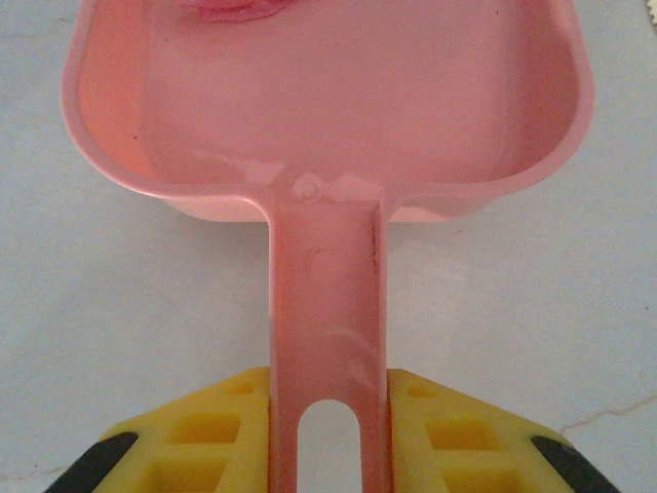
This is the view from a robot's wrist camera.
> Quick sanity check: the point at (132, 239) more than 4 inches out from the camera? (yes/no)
Yes
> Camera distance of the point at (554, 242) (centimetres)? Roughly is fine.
18 centimetres
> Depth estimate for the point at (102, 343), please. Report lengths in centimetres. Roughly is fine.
15 centimetres
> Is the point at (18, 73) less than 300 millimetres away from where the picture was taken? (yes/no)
Yes
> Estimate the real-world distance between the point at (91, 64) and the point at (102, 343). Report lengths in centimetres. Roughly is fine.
10 centimetres
